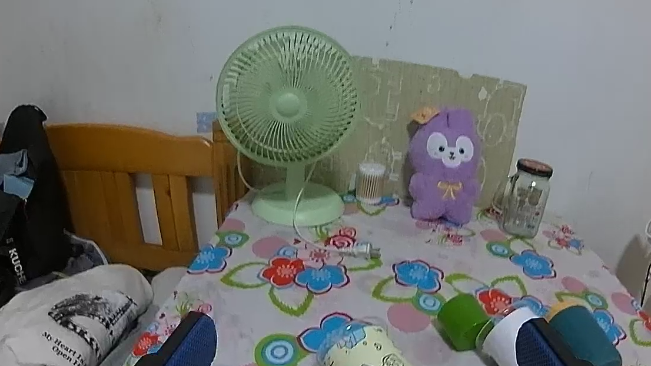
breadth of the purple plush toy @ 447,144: 0.127 meters
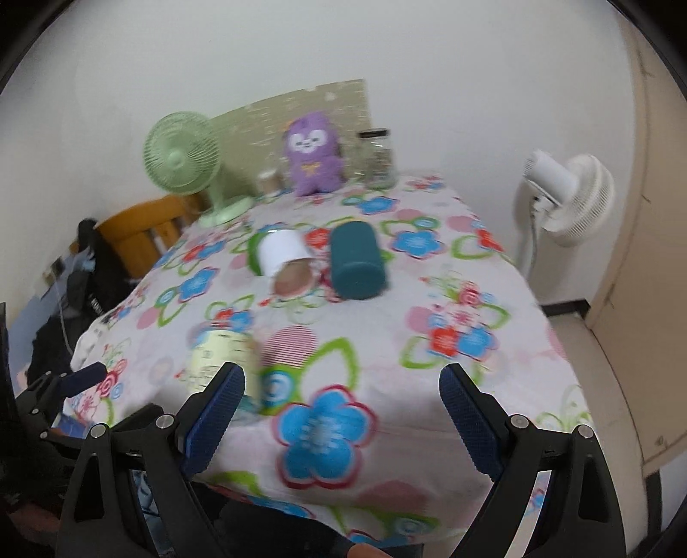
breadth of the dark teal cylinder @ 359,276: 0.055 meters
